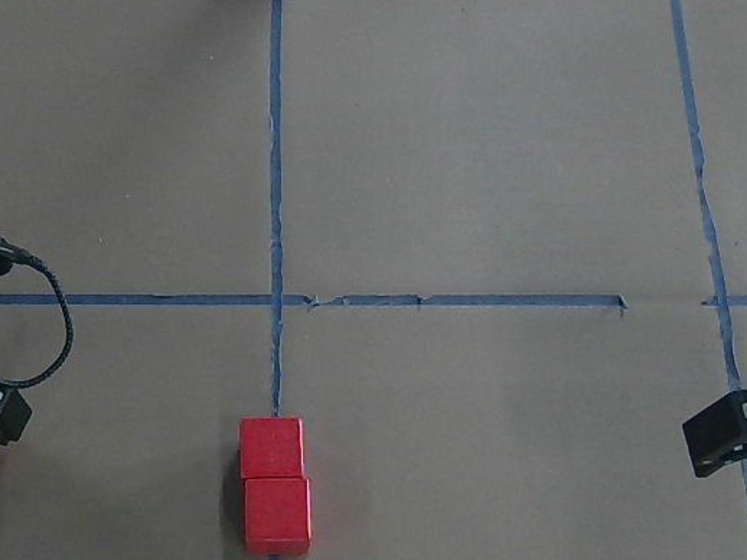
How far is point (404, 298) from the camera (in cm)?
89.9
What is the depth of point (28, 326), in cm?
88.7
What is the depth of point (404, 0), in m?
1.02
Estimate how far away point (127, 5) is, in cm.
101.6
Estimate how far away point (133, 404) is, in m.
0.86
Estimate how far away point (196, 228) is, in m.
0.93
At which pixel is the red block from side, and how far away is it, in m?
(277, 510), 0.779 m
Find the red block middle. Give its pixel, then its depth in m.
(270, 445), 0.794 m
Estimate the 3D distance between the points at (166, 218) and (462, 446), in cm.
34.1
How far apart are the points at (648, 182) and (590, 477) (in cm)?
29.9
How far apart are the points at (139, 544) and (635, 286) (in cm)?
49.3
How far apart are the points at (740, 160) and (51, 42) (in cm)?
67.2
